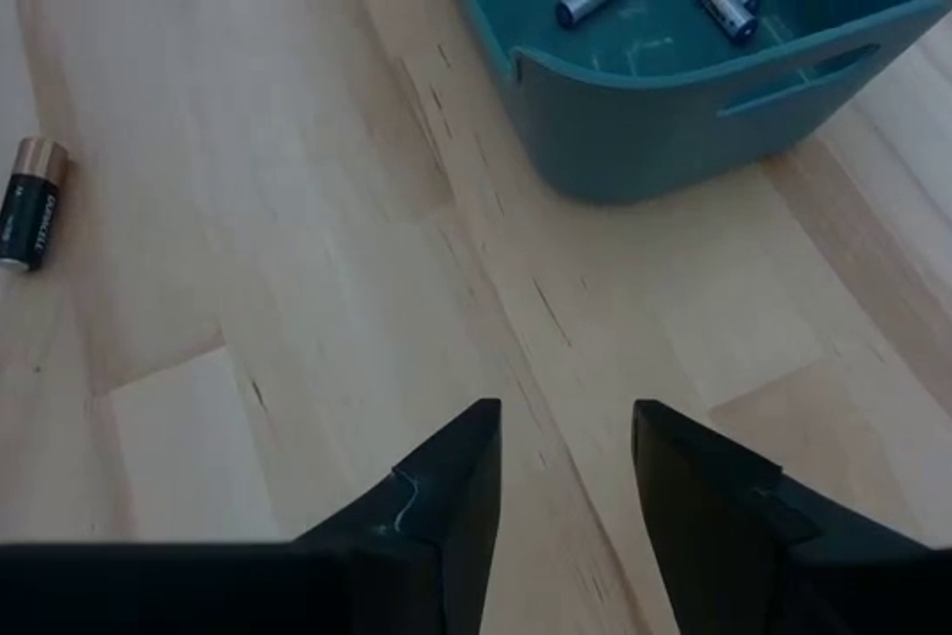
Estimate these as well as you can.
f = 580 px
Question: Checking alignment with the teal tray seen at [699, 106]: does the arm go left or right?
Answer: right

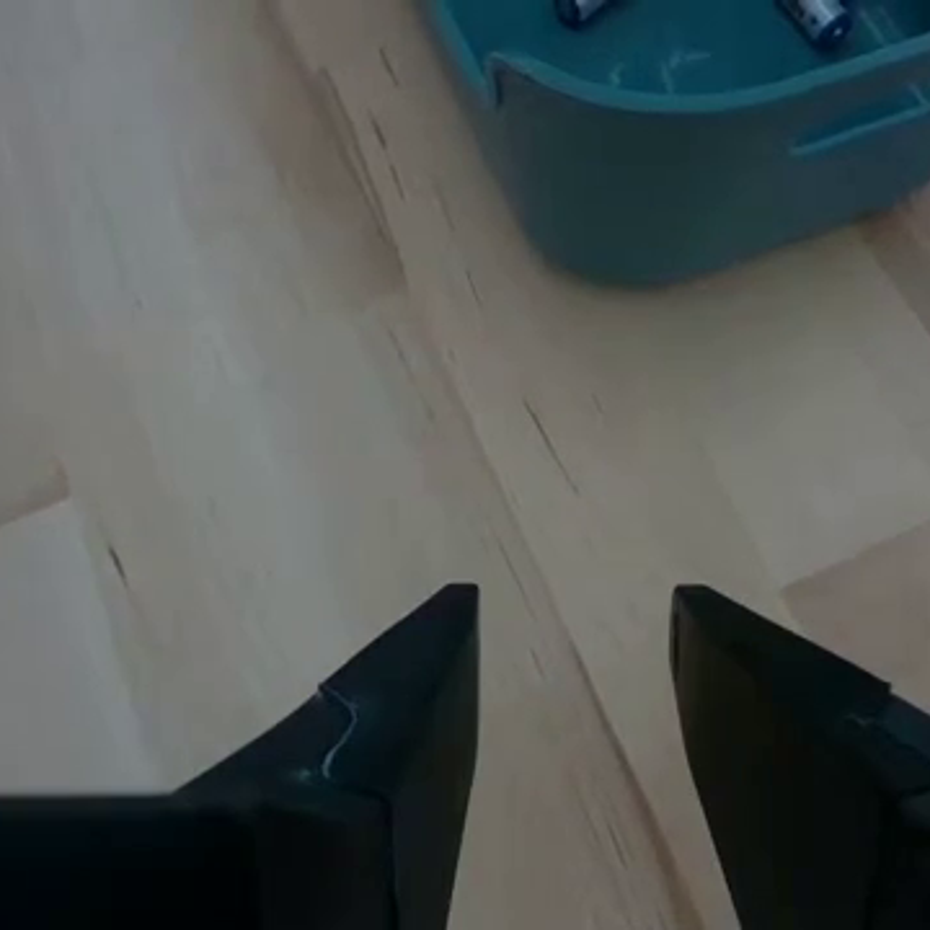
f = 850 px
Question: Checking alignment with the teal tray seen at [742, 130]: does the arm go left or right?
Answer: right

